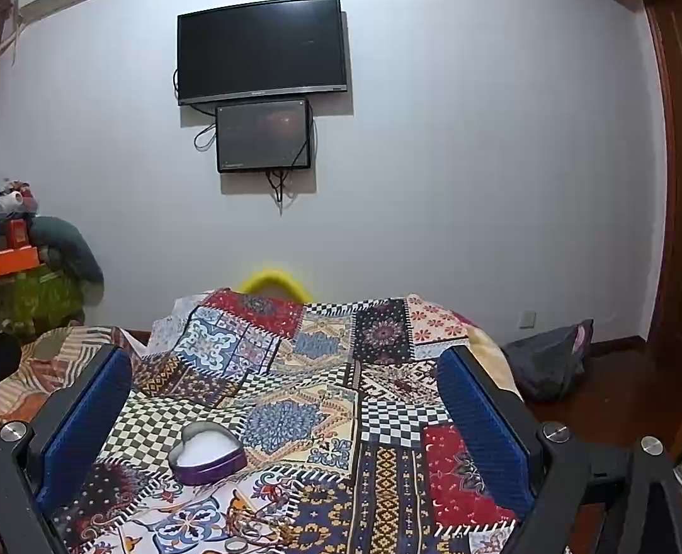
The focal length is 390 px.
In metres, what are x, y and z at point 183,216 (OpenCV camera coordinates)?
(-0.708, -0.271, 1.642)

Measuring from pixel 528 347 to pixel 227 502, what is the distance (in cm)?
158.6

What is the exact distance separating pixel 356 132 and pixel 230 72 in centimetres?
58.7

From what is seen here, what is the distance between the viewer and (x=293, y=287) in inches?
66.83

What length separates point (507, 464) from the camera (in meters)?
0.081

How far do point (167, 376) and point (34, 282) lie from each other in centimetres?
122.4

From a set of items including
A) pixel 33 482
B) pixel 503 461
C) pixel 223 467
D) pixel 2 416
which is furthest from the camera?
pixel 2 416

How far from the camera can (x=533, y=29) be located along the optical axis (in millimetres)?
1391

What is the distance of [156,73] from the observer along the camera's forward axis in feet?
4.807

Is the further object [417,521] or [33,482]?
[417,521]

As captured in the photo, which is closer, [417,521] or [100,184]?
[417,521]

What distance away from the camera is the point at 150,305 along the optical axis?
5.765 ft

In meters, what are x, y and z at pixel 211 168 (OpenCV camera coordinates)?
(-0.559, -0.474, 1.587)

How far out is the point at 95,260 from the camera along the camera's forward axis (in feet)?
5.318

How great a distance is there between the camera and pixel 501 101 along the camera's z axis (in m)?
1.493

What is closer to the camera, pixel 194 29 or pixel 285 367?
pixel 285 367

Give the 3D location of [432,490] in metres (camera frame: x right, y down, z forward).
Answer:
(0.117, 0.254, 0.405)

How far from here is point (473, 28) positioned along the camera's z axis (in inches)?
55.37

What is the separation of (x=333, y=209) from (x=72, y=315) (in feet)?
4.700

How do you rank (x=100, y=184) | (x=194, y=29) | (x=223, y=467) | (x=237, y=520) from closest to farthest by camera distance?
(x=237, y=520) → (x=223, y=467) → (x=194, y=29) → (x=100, y=184)

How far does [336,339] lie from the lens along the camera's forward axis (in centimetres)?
97.2

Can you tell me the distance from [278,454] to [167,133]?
1553 millimetres

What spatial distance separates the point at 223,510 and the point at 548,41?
2.043m
